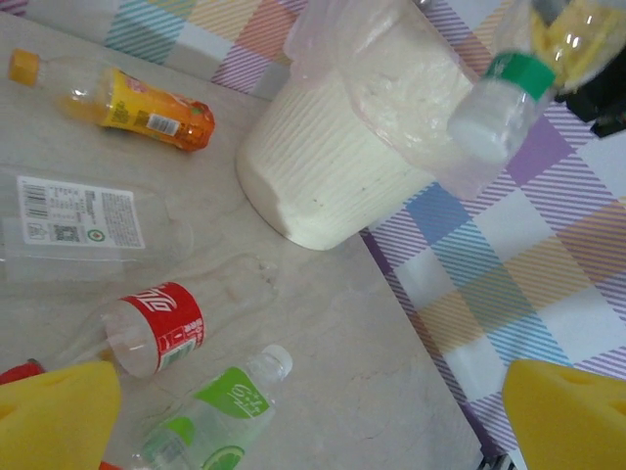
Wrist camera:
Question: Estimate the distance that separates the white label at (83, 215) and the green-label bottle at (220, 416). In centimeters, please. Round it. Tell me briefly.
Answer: They're about 18 cm apart.

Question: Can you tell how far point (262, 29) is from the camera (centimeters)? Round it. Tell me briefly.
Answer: Point (262, 29) sits about 61 cm away.

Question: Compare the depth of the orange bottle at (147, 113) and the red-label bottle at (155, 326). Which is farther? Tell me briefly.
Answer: The orange bottle is more distant.

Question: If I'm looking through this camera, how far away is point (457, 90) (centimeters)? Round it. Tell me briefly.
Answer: The camera is 35 cm from point (457, 90).

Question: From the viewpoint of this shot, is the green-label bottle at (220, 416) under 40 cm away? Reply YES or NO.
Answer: YES.

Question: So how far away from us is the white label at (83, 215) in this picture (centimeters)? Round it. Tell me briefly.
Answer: Estimated at 30 cm.

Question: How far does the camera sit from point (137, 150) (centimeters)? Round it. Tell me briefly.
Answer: Close to 44 cm.

